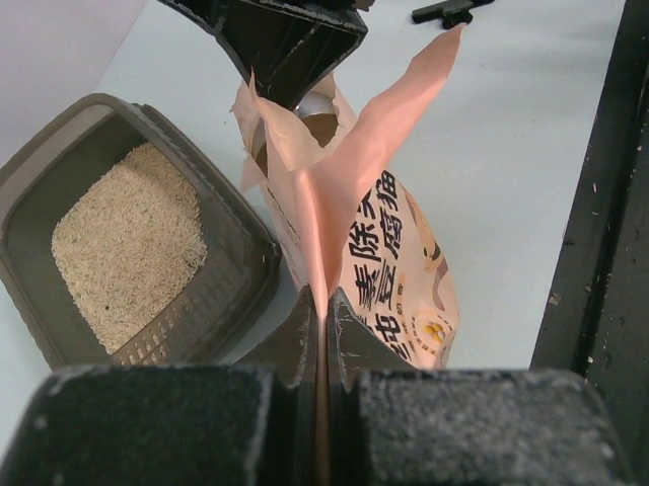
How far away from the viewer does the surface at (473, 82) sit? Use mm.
457
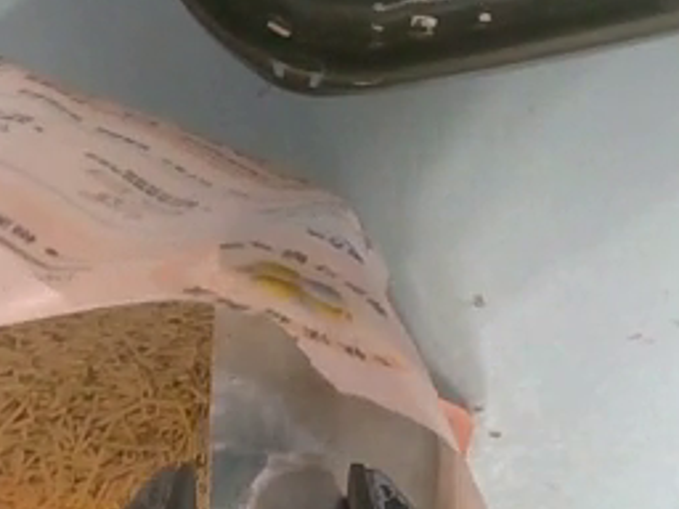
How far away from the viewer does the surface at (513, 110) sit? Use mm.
367
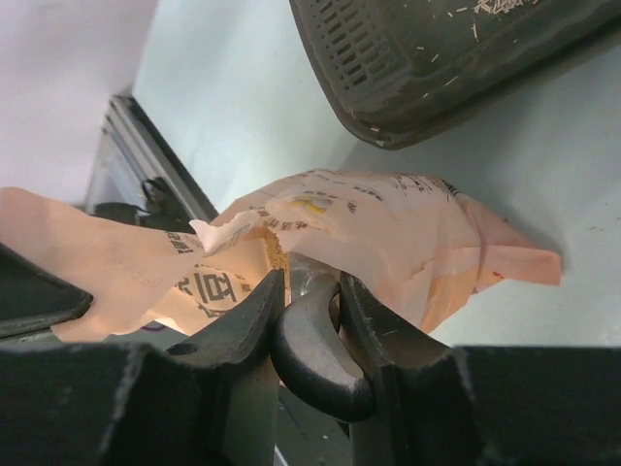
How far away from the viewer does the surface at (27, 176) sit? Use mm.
705
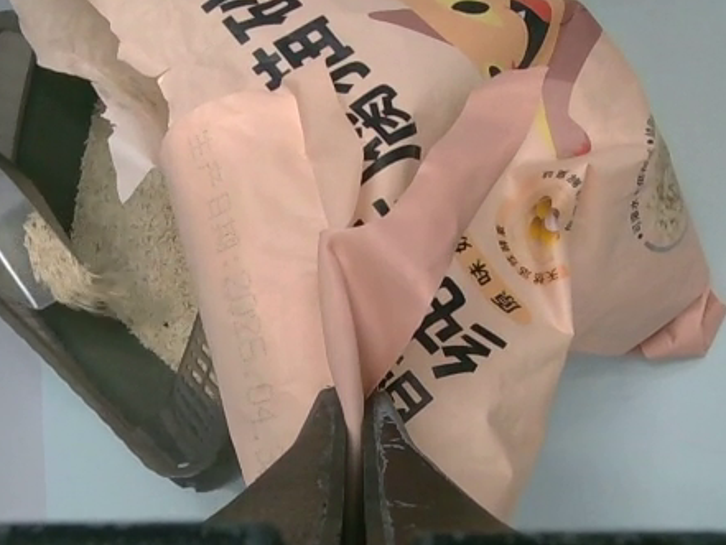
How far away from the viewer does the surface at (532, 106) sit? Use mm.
168
